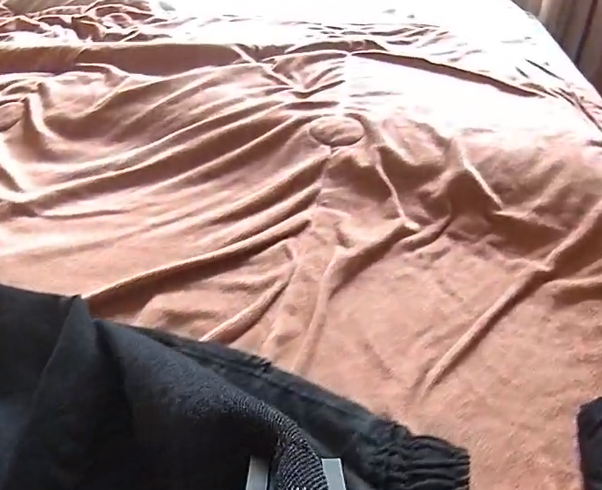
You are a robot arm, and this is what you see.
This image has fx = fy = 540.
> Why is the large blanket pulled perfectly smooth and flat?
It isn't; it's wrinkled.
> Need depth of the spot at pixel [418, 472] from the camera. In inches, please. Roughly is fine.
9 inches
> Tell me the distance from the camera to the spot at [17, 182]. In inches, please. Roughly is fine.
18 inches
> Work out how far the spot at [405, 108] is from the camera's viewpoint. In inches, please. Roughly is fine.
23 inches
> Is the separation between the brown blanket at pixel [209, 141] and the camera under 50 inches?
yes
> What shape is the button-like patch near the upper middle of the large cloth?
It is a rounded oval.
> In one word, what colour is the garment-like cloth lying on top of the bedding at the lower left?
Black
